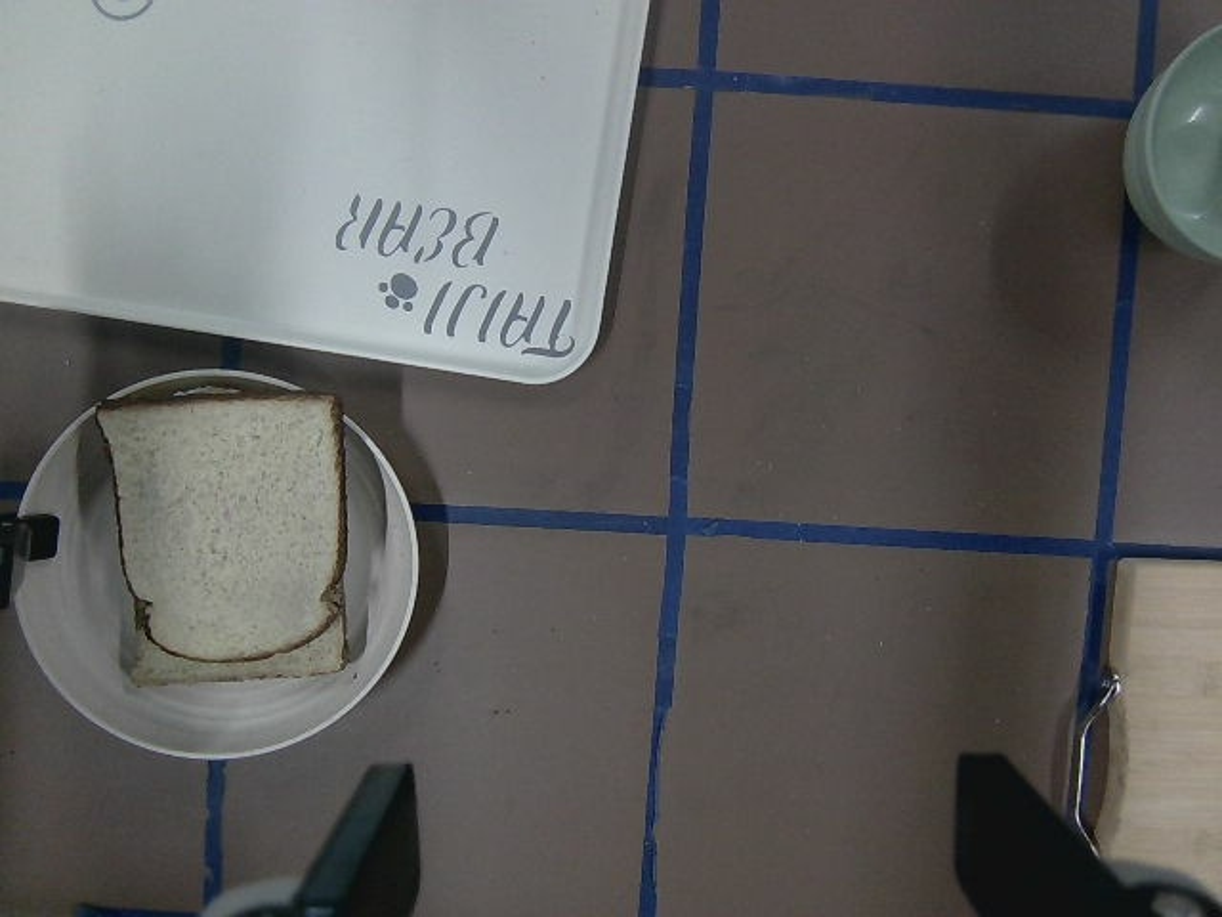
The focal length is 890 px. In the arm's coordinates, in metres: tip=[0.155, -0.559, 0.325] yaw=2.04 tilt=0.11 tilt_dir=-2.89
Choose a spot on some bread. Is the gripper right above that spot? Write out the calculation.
Bread: at (226, 478)
Where the gripper would land: (626, 561)
Offset right in the picture: about -0.194 m
Offset up in the picture: about 0.051 m
Picture right, in the arm's axes = (cos(yaw), sin(yaw)) = (cos(2.04), sin(2.04)) = (-0.452, 0.892)
Picture up, in the arm's axes = (-sin(yaw), cos(yaw)) = (-0.892, -0.452)
Move = offset right * picture right + offset up * picture up = -0.194 * (-0.452, 0.892) + 0.051 * (-0.892, -0.452) = (0.042, -0.196) m
Goal = tip + move = (0.155, -0.559) + (0.042, -0.196) = (0.197, -0.755) m
Length of the move = sqrt(0.042^2 + (-0.196)^2) = 0.200 m
Lined up (within 0.02 m)? 0.200 >= 0.02, so no
